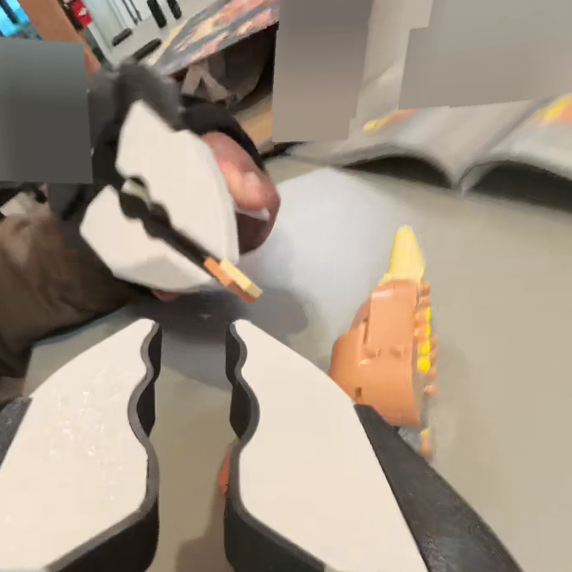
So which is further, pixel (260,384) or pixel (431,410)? pixel (431,410)
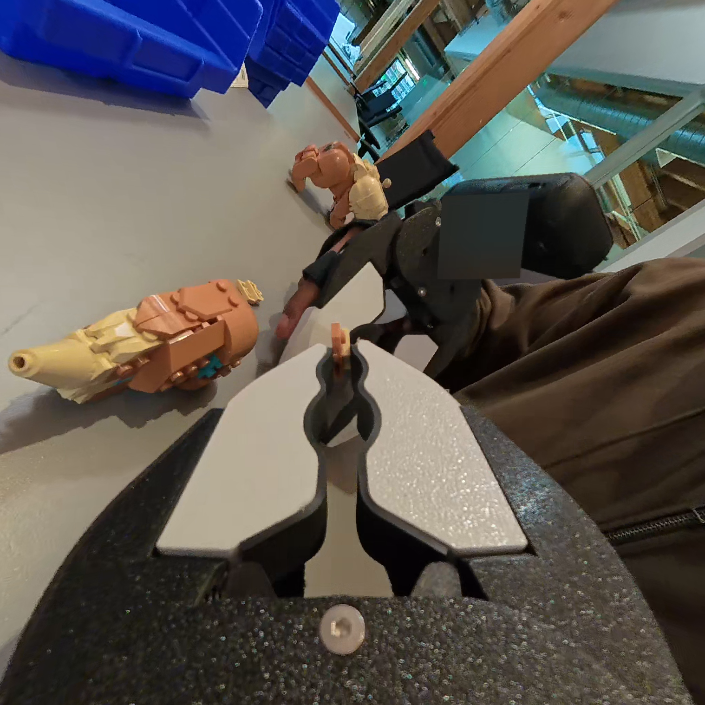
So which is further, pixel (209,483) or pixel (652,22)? pixel (652,22)
